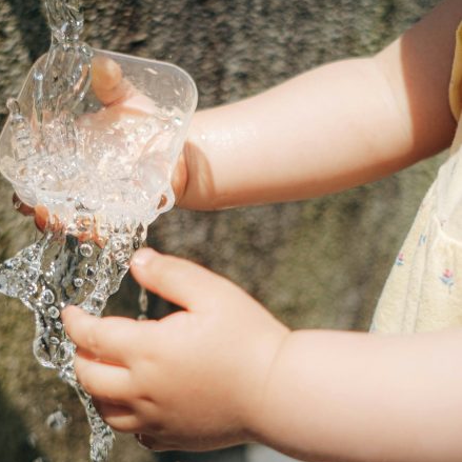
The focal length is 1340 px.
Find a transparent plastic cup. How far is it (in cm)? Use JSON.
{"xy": [107, 146], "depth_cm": 56.2}
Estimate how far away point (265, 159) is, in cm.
58.0
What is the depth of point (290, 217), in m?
0.722
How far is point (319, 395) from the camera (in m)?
0.477
